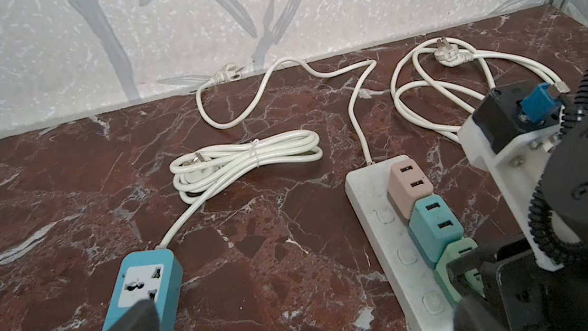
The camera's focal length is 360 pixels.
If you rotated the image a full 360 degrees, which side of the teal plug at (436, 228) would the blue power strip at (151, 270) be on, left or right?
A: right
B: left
B
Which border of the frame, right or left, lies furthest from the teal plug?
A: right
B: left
B
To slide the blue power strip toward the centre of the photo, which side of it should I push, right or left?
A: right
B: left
B
